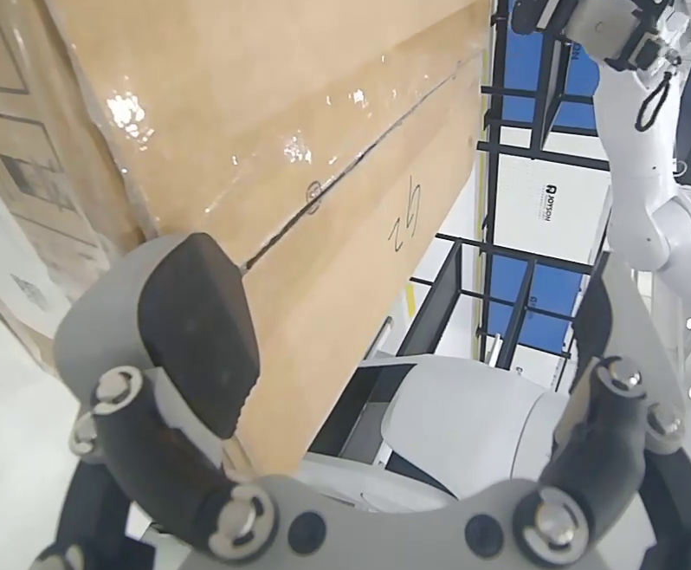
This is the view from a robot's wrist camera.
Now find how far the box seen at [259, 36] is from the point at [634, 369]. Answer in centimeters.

That's roughly 11.9 centimeters.

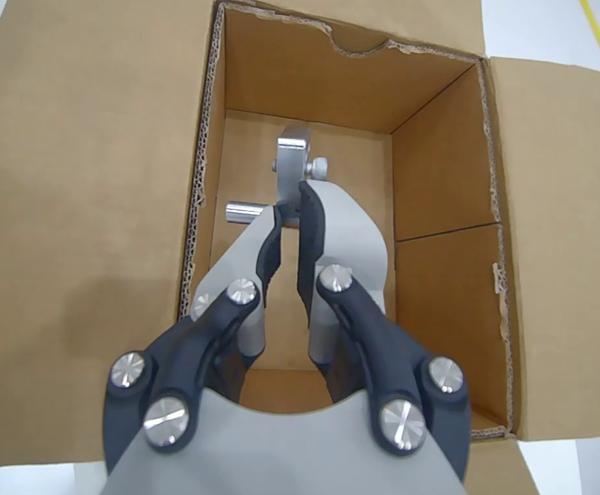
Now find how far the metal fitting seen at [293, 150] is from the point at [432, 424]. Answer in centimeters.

That's roughly 9.5 centimeters.

